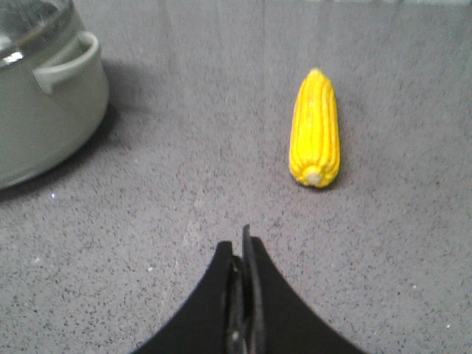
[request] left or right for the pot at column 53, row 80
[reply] Left
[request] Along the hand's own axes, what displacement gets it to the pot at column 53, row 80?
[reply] Left 162 mm / up 30 mm / forward 227 mm
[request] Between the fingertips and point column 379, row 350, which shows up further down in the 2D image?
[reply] Point column 379, row 350
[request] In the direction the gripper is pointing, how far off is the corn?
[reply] Approximately 225 mm
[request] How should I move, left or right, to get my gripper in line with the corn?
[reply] Right
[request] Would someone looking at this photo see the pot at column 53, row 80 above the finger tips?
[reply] Yes
